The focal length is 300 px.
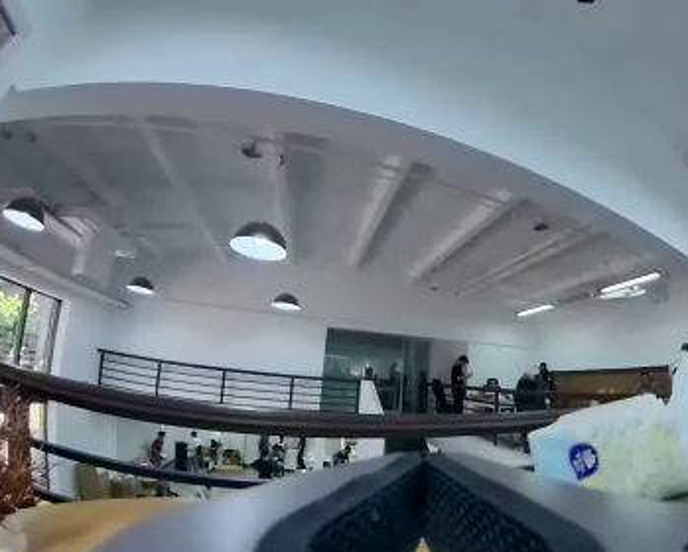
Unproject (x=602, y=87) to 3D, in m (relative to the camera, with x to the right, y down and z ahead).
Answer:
(1.912, -1.599, 1.609)

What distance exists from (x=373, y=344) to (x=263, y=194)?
3.414 m

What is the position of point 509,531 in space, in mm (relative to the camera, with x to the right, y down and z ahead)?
(40, 67, 52)

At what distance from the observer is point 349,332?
5775 mm

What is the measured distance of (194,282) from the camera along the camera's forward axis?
5504 millimetres

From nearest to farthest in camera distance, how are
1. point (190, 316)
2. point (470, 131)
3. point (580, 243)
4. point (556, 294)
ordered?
point (470, 131) < point (580, 243) < point (556, 294) < point (190, 316)

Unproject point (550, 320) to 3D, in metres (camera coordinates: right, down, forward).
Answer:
(4.241, 0.855, 5.102)

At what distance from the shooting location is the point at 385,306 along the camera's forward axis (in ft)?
19.181

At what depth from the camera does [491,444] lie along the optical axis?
3162 millimetres

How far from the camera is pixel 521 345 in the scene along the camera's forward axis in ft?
18.581

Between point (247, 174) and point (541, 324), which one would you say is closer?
point (247, 174)

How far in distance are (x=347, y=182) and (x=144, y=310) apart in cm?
444.2

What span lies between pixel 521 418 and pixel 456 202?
3.244 metres

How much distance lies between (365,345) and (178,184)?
162.08 inches

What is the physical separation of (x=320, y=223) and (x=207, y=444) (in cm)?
524.7

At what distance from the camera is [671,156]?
1605 millimetres

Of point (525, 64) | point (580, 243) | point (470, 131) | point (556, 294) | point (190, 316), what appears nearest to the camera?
point (470, 131)

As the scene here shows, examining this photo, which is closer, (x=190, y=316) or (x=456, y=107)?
(x=456, y=107)

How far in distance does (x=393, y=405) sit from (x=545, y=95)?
554.5 cm

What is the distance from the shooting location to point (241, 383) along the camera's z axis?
5262mm

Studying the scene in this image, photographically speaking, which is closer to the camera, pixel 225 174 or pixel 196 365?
pixel 225 174

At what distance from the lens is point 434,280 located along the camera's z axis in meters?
5.666

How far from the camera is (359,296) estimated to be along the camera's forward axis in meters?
5.852
